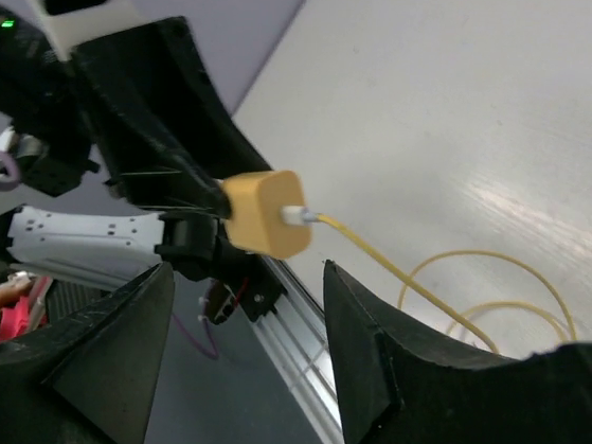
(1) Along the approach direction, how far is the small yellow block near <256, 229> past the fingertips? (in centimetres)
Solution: 4.3
